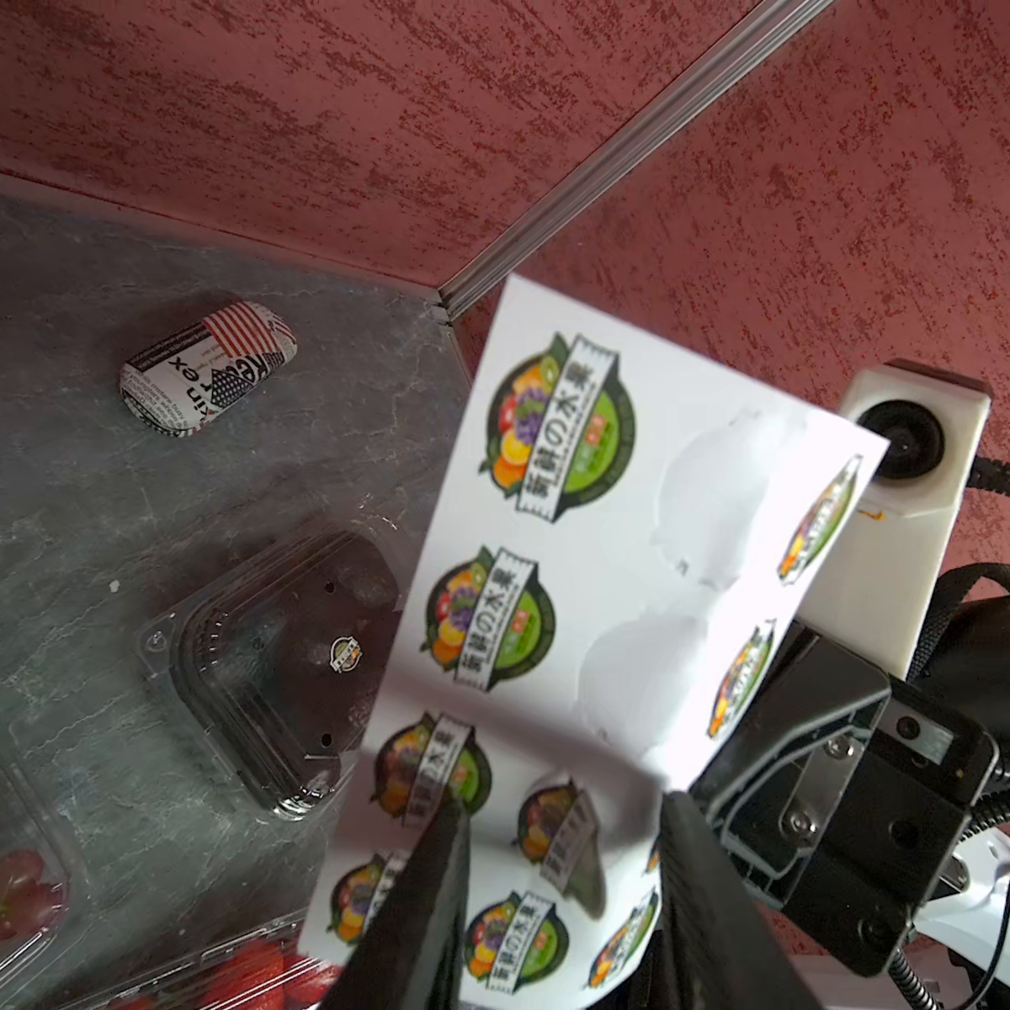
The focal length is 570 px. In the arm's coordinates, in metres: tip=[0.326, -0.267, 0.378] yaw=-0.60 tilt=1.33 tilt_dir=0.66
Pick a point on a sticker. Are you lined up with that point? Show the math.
Sticker: at (563, 408)
Going straight down, the gripper lands at: (566, 822)
Offset right in the image ~ -0.042 m
Offset up in the image ~ 0.035 m
Image right, in the arm's axes = (cos(yaw), sin(yaw)) = (cos(-0.60), sin(-0.60)) = (0.825, -0.565)
Image up, in the arm's axes = (-sin(yaw), cos(yaw)) = (0.565, 0.825)
Move = offset right * image right + offset up * image up = -0.042 * (0.825, -0.565) + 0.035 * (0.565, 0.825) = (-0.015, 0.053) m
Goal = tip + move = (0.326, -0.267) + (-0.015, 0.053) = (0.311, -0.214) m
Distance to move = sqrt((-0.015)**2 + 0.053**2) = 0.055 m
Lined up (within 0.02 m)? 0.055 >= 0.02, so no
